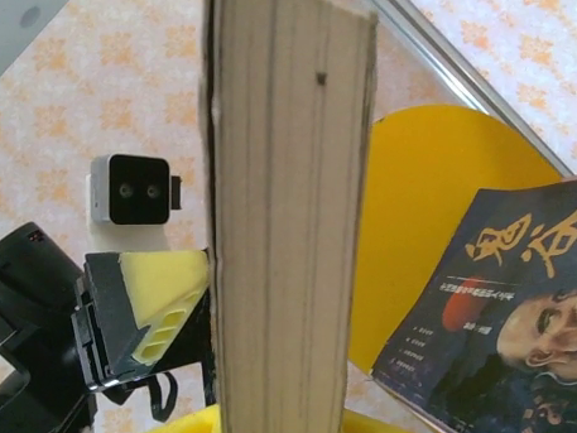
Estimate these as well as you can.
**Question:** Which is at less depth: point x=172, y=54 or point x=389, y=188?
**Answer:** Point x=389, y=188 is closer to the camera.

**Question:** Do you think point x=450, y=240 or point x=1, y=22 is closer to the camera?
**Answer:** That would be point x=450, y=240.

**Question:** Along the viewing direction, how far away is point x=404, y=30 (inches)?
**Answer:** Somewhere near 30.1 inches.

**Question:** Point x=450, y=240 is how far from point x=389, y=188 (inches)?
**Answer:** Somewhere around 2.2 inches.

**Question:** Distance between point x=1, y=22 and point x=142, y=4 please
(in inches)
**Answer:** About 81.7 inches.

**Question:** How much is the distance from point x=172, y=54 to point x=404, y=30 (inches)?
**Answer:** Close to 13.8 inches.

